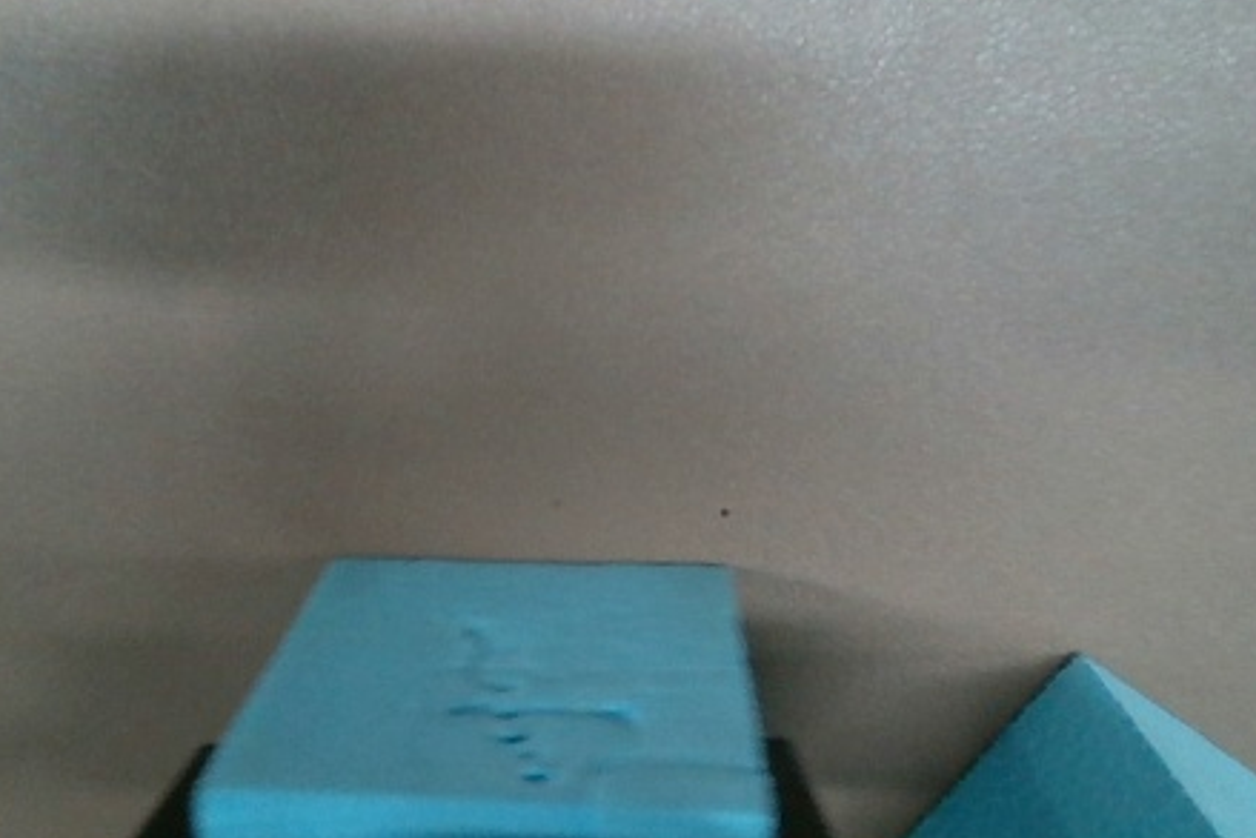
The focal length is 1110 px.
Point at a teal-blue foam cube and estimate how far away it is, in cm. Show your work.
Pixel: (484, 799)
Edges: (195, 807), (773, 807)
Span in pixels = 773 − 195 = 578 px
True span ≈ 6.0 cm
Distance = focal length × true span / span in pixels = 1110 × 6.0 / 578 = 11.5 cm
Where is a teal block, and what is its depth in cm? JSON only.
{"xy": [1100, 805], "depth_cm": 14.4}
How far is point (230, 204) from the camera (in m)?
0.15
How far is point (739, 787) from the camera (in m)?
0.12
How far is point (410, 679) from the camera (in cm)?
13.6
